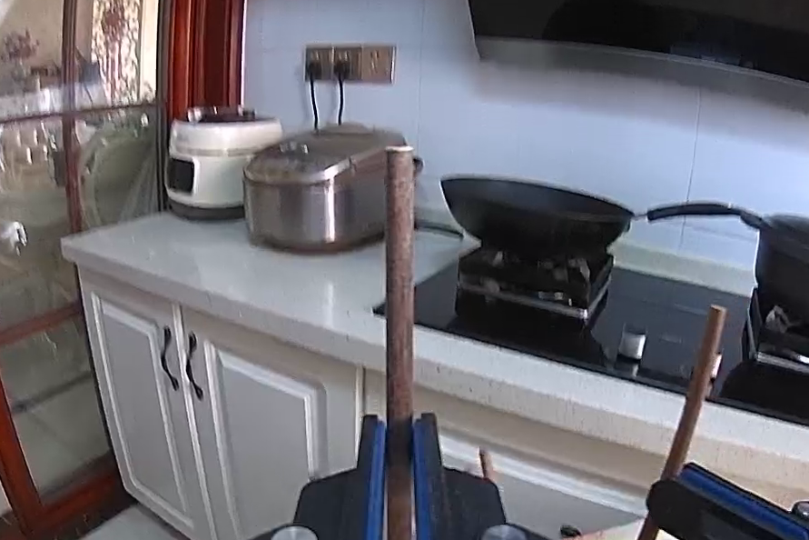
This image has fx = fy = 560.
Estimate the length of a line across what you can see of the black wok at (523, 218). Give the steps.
Physical span ≈ 25.9 cm
Edges: (449, 206), (622, 234)
Apparent span = √((622 - 449)² + (234 - 206)²) = 175 px
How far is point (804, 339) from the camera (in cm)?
62.5
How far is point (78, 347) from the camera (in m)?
1.321
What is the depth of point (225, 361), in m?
0.901
